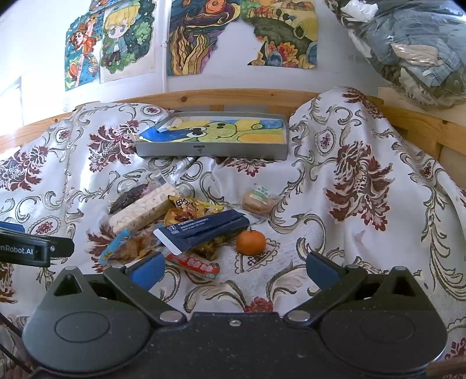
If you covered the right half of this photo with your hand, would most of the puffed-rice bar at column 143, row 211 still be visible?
yes
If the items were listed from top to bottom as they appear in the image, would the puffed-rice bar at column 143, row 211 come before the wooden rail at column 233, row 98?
no
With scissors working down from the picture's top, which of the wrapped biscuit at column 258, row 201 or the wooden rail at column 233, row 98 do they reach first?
the wooden rail
